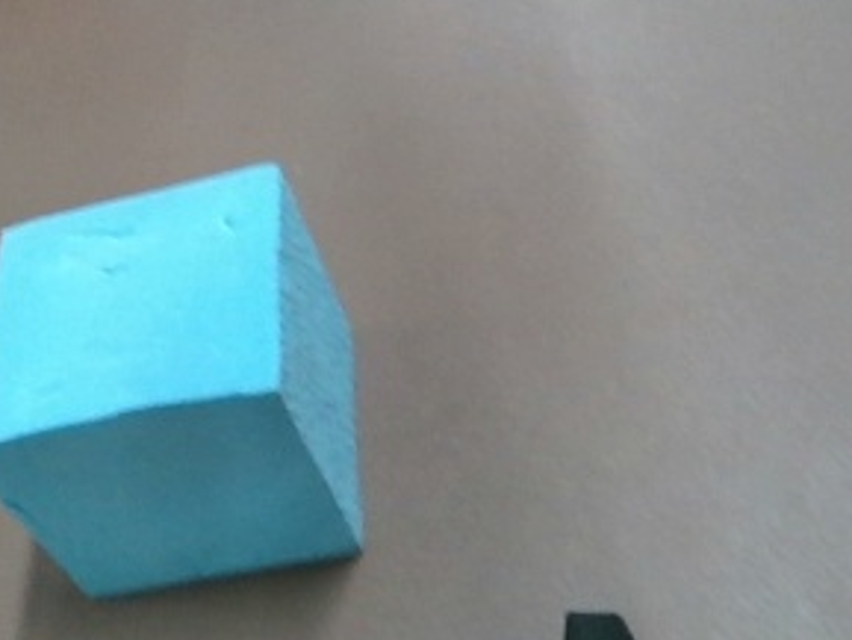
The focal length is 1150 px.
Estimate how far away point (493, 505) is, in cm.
23.7
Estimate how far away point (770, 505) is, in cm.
22.0
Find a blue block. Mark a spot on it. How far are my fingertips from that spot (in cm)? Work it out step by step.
Where the fingertips would meet: pixel (238, 635), depth ≈ 16.4 cm
Blue block: pixel (160, 390), depth ≈ 20.5 cm
Forward = object depth − fingertip depth = 20.5 − 16.4 = 4.1 cm
Right of the fingertips ≈ -1.7 cm
Down from the fingertips ≈ -2.9 cm
Total distance = √(forward² + right² + down²) = √(4.1² + (-1.7)² + (-2.9)²) = 5.3 cm
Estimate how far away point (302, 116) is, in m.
0.338
